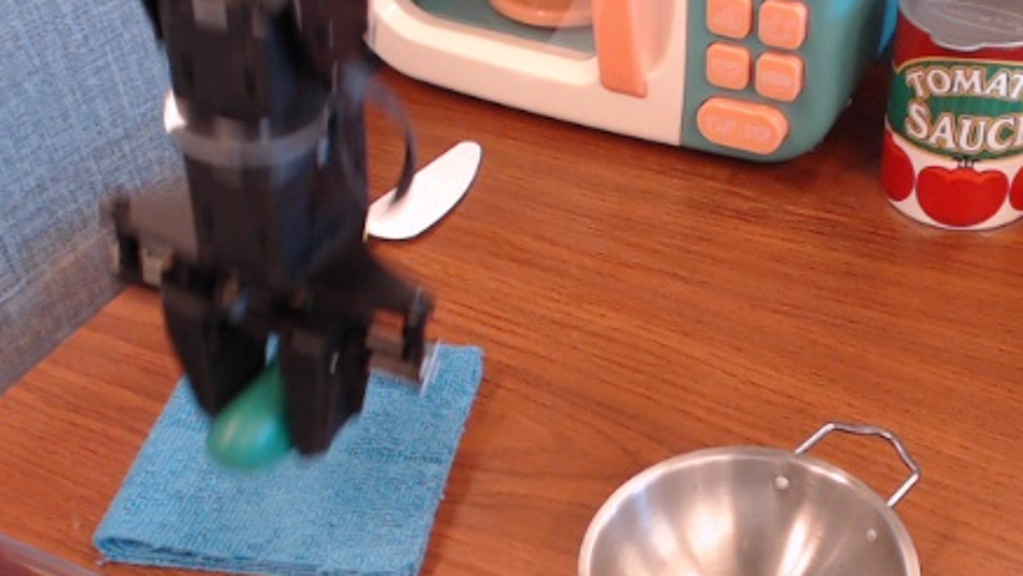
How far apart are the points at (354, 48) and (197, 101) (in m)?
0.043
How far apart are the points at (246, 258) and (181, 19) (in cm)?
6.8
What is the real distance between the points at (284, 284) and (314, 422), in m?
0.046
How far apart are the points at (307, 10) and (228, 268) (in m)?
0.082
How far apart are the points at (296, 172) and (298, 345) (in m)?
0.049
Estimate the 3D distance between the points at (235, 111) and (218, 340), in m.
0.085
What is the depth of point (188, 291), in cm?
40.3
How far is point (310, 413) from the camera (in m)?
0.413
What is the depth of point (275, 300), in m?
0.409
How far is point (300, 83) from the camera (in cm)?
36.2
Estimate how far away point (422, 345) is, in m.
0.401
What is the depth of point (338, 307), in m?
0.398
